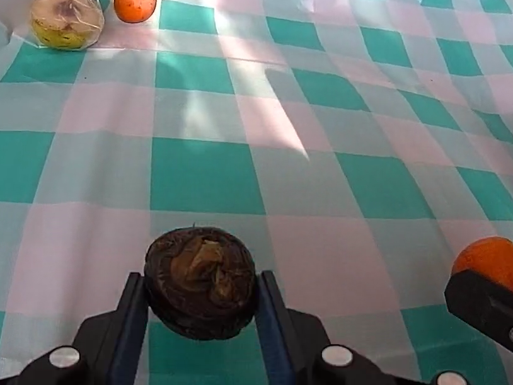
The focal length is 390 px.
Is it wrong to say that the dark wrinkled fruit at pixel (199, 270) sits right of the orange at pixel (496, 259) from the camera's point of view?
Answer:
yes
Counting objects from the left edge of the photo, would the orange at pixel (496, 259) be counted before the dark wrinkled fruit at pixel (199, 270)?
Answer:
no
